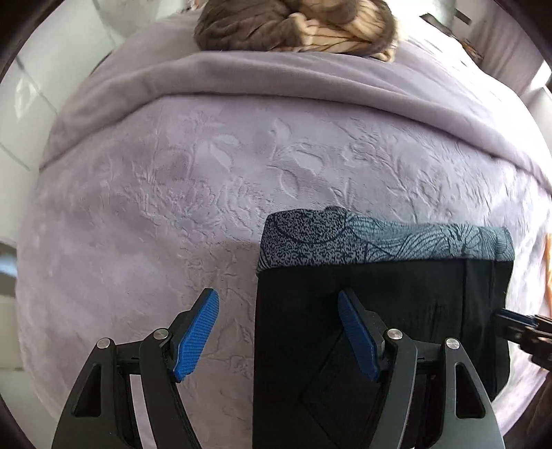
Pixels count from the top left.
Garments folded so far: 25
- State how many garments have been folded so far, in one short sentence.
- 25 garments have been folded so far.
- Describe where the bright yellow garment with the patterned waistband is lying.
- The garment with the patterned waistband is black, not yellow, and it lies on the bedspread.
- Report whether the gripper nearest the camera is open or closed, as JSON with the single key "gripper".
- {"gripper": "open"}
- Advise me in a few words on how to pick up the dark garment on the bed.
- Pinch the waistband and lift gently.
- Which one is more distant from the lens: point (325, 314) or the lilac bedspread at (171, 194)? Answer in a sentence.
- Of point (325, 314) and the lilac bedspread at (171, 194), the more remote from the camera is the lilac bedspread at (171, 194).
